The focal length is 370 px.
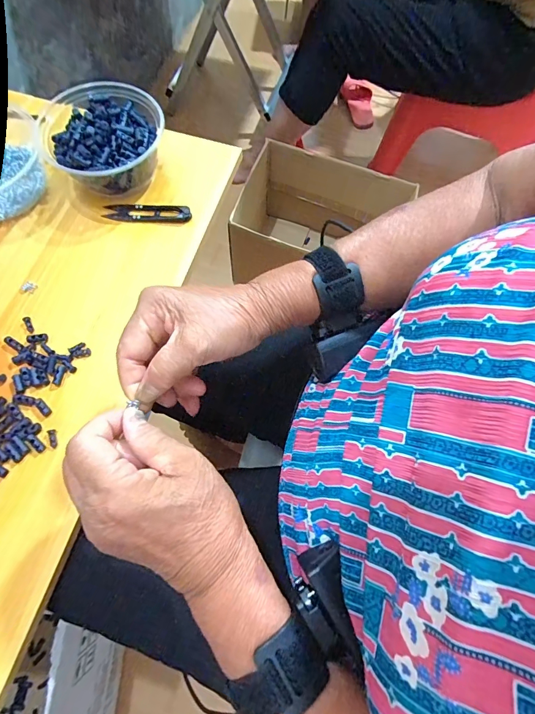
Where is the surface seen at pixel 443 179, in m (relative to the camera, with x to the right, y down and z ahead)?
(0.519, -0.523, 1.085)

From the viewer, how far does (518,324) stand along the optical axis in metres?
0.154

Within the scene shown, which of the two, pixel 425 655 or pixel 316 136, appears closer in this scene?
pixel 425 655

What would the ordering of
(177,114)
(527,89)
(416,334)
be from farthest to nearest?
1. (177,114)
2. (527,89)
3. (416,334)

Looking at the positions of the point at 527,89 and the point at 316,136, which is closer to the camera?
the point at 527,89

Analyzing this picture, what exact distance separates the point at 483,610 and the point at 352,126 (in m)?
1.333

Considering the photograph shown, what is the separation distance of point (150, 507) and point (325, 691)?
0.453 ft

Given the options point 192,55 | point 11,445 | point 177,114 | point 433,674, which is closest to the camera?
point 433,674

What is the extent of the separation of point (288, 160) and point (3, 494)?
81.5 centimetres

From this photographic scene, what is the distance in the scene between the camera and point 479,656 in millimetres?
131

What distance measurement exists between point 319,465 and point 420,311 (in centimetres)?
12.3

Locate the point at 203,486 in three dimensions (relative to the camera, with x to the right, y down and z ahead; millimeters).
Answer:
(-39, 79, 224)

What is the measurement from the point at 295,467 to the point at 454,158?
1.058 m

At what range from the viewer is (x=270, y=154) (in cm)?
83.3

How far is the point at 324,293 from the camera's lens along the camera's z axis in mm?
272

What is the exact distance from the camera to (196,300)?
252 millimetres

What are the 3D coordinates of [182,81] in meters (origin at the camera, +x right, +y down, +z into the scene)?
(-0.283, -0.917, 1.225)

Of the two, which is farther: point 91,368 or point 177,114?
point 177,114

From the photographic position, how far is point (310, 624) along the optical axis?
0.725 feet

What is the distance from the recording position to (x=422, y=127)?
36.04 inches

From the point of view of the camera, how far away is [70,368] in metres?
0.363

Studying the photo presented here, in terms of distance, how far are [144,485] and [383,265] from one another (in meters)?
0.218

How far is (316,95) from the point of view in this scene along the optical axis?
842 millimetres
